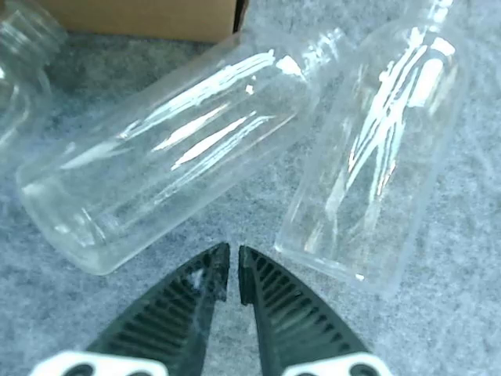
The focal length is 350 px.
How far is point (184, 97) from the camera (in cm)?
13.8
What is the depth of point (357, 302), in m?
0.14
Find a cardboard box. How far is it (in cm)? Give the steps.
Location: (133, 16)
Edge pixels: (59, 21), (242, 21)
Apparent size = 242 - 59 = 183 px
Real size ≈ 6.7 cm
Distance = focal length × real size / apparent size = 350 × 6.7 / 183 = 12.8 cm
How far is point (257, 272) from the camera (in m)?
0.11
